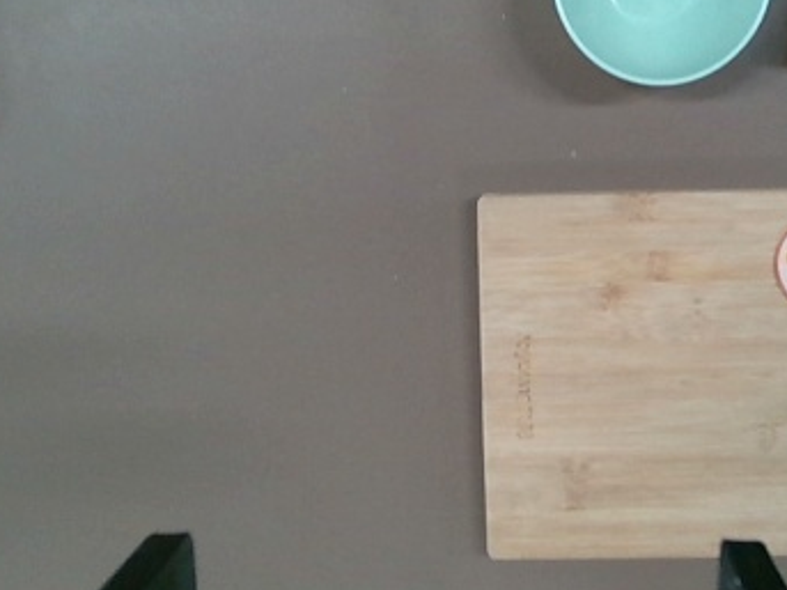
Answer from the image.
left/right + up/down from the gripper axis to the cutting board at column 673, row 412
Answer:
right 0.109 meters / down 0.096 meters
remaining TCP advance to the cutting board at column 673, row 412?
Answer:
approx. 0.389 meters
